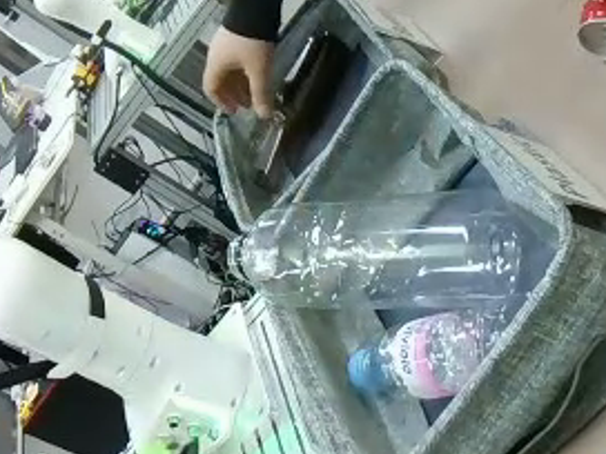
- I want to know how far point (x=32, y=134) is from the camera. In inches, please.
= 113.4
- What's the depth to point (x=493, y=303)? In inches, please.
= 22.2
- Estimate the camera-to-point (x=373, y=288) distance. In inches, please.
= 23.3
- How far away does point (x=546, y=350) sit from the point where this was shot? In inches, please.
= 16.0
